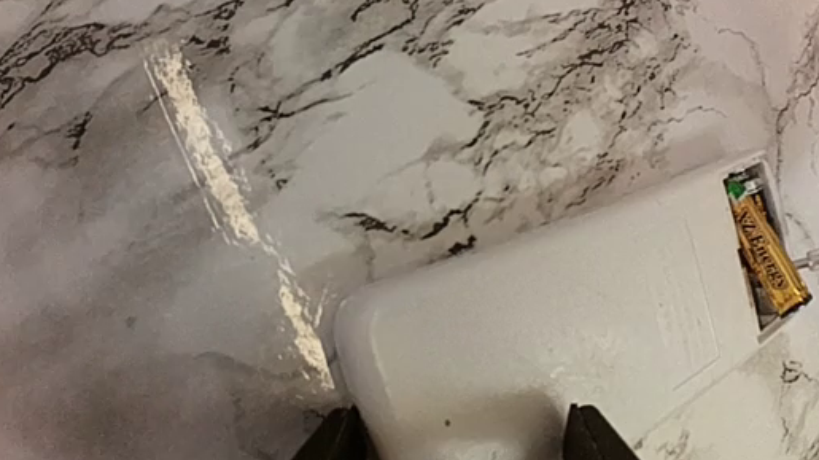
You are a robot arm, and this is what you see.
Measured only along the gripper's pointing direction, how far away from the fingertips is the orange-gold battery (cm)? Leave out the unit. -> 4.1
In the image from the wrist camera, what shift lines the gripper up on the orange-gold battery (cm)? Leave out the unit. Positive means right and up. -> [8.2, 1.0]
